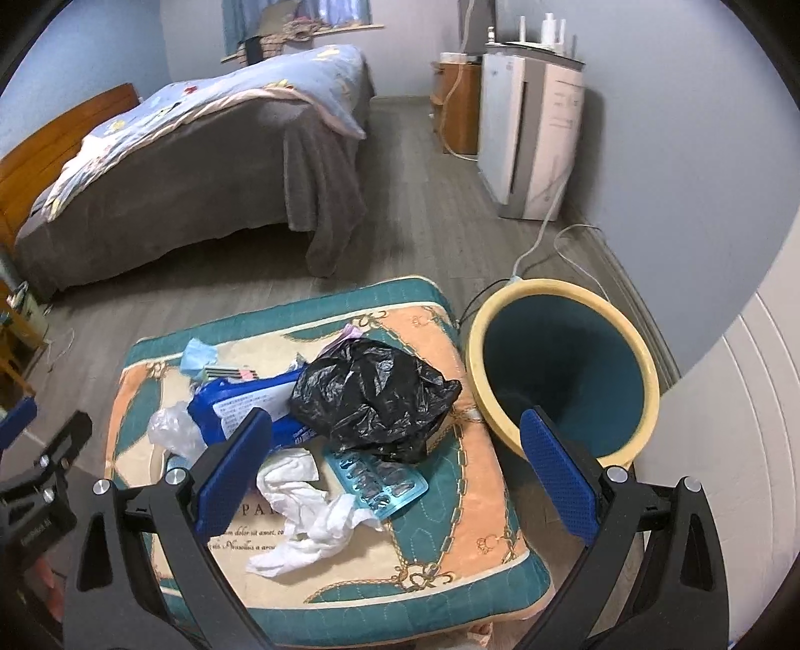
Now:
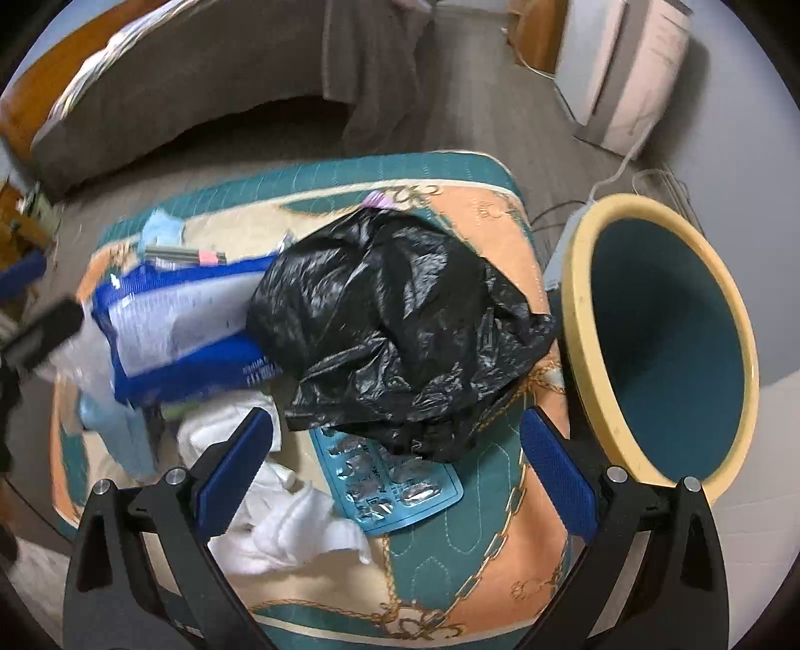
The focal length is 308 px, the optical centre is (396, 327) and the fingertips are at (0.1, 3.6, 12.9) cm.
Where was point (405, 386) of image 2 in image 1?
[383, 427]
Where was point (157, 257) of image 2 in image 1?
[213, 373]
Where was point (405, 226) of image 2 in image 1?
[369, 347]
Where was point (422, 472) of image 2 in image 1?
[402, 477]
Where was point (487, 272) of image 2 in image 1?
[417, 364]
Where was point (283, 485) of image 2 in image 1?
[324, 498]
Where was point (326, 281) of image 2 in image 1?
[332, 382]
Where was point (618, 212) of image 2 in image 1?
[511, 297]
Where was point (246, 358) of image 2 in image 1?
[293, 429]
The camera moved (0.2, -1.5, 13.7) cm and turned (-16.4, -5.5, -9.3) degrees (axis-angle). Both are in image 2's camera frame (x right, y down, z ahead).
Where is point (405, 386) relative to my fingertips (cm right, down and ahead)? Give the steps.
Match in image 1: (383, 427)
Lens distortion: too large to triangulate
Estimated depth ≈ 12.5 cm
Right of the camera = (x - centre x) · depth / focal length = (405 - 396) · 12.5 / 308 = 0.4 cm
Down from the camera = (y - centre y) · depth / focal length = (386 - 327) · 12.5 / 308 = 2.4 cm
Offset = (right, down, depth) - fingertips = (0.4, 2.4, 12.5) - (0.1, 3.6, 12.9) = (0.3, -1.2, -0.4) cm
Between the fingers? maybe
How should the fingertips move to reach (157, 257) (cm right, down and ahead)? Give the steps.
Match in image 1: (213, 373)
Lens distortion: too large to triangulate
Estimated depth ≈ 16.0 cm
Right of the camera ≈ -16.4 cm
Down from the camera ≈ -4.8 cm
Offset = (right, down, depth) - fingertips = (-16.4, -4.8, 16.0) - (0.1, 3.6, 12.9) = (-16.5, -8.4, 3.1) cm
Between the fingers? no
